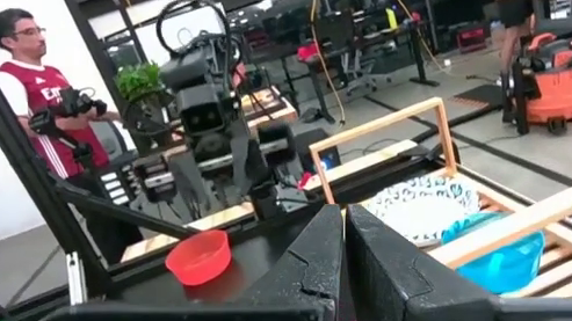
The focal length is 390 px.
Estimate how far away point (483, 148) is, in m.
2.409
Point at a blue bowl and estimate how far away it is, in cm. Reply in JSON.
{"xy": [502, 271], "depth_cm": 41.4}
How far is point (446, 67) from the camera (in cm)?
388.1
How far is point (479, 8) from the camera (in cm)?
402.1
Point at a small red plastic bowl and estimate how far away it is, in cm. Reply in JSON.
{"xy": [197, 260], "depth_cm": 69.6}
